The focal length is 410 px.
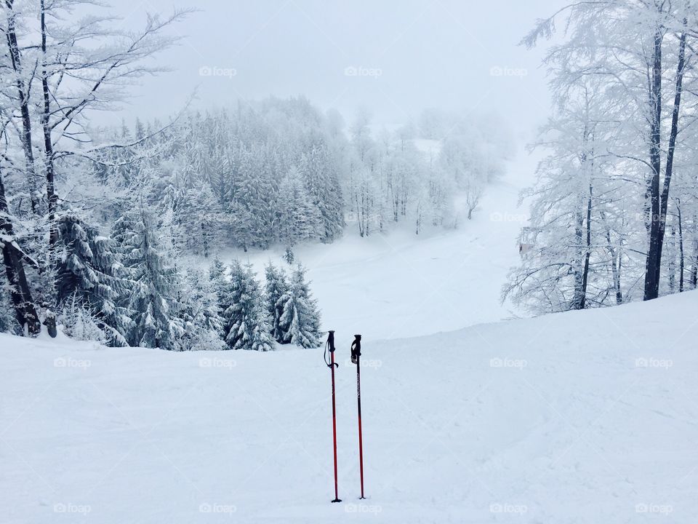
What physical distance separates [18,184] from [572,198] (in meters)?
18.4

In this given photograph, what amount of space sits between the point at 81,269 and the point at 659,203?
1971 cm

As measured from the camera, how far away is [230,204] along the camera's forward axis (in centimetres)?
5778

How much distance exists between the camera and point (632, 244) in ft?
52.9

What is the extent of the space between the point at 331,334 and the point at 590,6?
39.0 ft

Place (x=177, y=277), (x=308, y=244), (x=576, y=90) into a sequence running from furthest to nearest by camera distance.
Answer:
(x=308, y=244)
(x=177, y=277)
(x=576, y=90)

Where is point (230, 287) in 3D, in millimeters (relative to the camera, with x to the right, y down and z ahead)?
(-7664, 1664, 26141)

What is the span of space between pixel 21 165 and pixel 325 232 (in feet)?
154

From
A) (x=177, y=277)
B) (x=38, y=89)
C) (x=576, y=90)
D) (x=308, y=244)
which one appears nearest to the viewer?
(x=38, y=89)

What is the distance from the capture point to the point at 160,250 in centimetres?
2217

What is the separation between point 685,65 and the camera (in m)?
10.8

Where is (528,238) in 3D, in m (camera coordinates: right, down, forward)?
(7.67, -1.01, 17.28)

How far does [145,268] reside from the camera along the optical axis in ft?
71.2

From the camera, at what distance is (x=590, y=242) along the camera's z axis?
16.1 meters

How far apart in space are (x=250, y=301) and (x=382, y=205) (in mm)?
38763

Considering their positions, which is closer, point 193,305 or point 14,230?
point 14,230

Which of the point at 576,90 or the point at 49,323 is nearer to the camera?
the point at 49,323

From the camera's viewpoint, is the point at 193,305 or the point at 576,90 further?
the point at 193,305

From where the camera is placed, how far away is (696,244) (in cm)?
1526

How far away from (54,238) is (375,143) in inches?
2699

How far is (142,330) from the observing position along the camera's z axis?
20906 mm

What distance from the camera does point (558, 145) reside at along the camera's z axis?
15820mm

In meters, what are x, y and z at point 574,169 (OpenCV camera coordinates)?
(8.36, -3.43, 15.02)
